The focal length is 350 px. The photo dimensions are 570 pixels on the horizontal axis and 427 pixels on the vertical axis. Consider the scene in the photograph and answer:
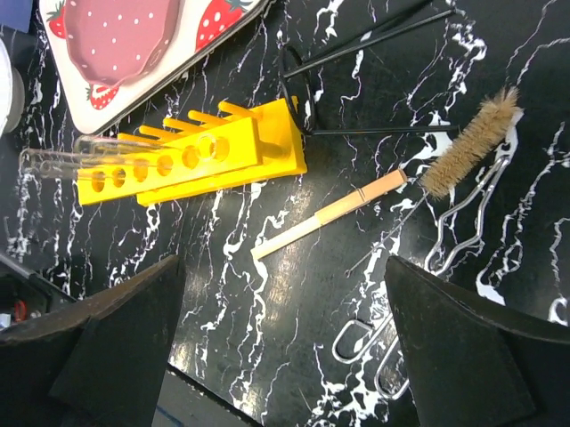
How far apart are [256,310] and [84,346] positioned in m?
0.327

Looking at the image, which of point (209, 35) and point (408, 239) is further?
point (209, 35)

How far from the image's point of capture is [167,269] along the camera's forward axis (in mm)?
125

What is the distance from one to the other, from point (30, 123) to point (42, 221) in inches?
6.42

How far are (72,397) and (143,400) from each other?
3.9 cm

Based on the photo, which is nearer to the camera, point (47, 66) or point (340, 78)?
point (340, 78)

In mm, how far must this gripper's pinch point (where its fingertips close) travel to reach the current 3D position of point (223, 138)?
172

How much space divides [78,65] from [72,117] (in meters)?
0.073

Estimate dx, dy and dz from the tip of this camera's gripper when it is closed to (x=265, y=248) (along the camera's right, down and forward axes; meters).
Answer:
(-0.022, 0.014, 0.224)

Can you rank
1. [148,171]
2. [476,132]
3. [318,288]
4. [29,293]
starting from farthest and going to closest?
[29,293]
[318,288]
[148,171]
[476,132]

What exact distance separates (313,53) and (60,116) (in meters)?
0.421

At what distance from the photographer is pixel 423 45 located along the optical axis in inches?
11.95

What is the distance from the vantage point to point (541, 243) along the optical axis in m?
0.271

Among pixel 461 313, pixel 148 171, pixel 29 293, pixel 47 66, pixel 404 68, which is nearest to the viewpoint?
pixel 461 313

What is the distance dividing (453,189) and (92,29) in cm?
50.2

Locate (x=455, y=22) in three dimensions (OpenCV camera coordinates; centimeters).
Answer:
(14.1, -16.5, 29.2)

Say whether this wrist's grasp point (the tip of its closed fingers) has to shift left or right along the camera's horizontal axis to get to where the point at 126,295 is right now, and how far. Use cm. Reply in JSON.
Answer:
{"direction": "left", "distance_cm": 4.4}

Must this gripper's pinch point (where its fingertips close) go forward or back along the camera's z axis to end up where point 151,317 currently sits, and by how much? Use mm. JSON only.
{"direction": "back", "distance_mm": 38}

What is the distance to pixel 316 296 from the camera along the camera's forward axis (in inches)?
14.12

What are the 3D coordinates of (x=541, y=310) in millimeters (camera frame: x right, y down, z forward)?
(201, 74, 273)

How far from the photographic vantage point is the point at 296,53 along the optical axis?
0.352 m

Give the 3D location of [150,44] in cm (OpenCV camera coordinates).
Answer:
(-17.0, -21.3, 42.6)

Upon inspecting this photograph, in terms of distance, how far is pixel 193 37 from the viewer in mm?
408

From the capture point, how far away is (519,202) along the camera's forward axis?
0.908 ft

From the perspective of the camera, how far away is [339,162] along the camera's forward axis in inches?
13.44

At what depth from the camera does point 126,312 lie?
0.093 meters
